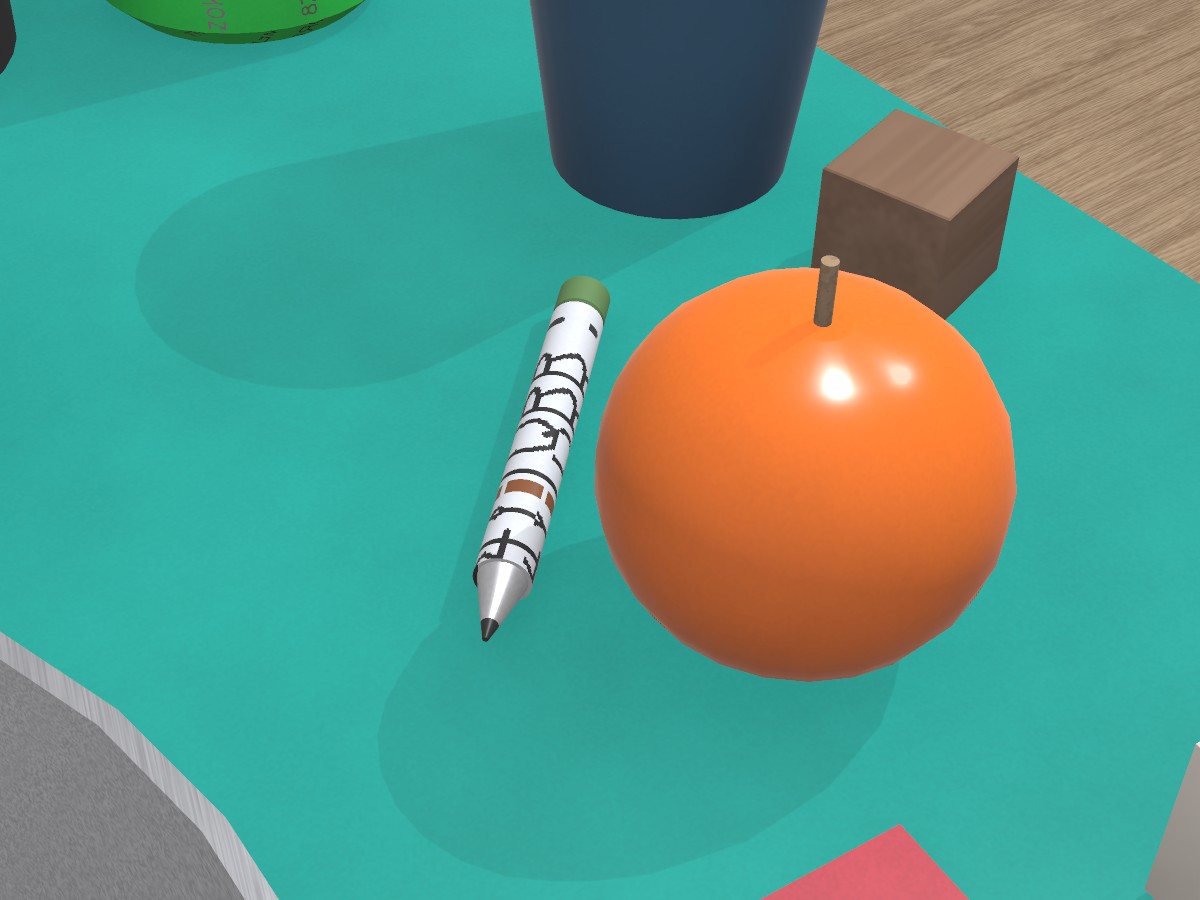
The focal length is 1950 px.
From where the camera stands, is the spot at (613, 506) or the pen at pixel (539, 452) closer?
I'd say the spot at (613, 506).

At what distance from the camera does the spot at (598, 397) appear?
I'd estimate 33.8 cm.

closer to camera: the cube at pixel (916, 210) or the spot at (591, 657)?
The spot at (591, 657), by the look of it.

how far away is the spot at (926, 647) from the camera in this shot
29.6 cm from the camera.

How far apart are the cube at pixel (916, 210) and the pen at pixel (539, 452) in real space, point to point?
Somewhere around 8.2 cm.

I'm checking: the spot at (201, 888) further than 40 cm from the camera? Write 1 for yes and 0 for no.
0

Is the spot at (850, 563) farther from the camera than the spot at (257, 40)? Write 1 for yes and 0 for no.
0

